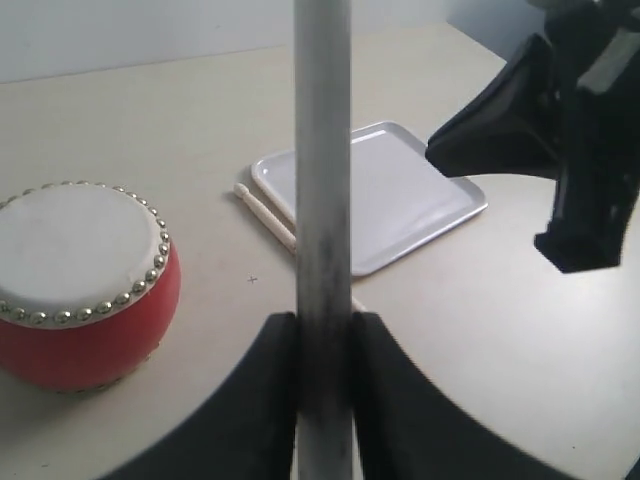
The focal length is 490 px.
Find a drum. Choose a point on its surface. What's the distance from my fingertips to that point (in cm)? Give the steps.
Where the fingertips would meet: at (324, 348), depth ≈ 12.0 cm
Drum: at (90, 267), depth ≈ 31.1 cm
Forward = object depth − fingertip depth = 31.1 − 12.0 = 19.1 cm
Right of the fingertips ≈ -14.4 cm
Down from the fingertips ≈ 0.0 cm
Straight-line distance = √(forward² + right² + down²) = √(19.1² + (-14.4)² + 0.0²) = 23.9 cm
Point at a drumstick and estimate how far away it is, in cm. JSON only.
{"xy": [270, 220], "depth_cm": 51.7}
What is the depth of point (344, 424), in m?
0.11
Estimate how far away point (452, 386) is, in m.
0.43
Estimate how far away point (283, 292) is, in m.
0.46
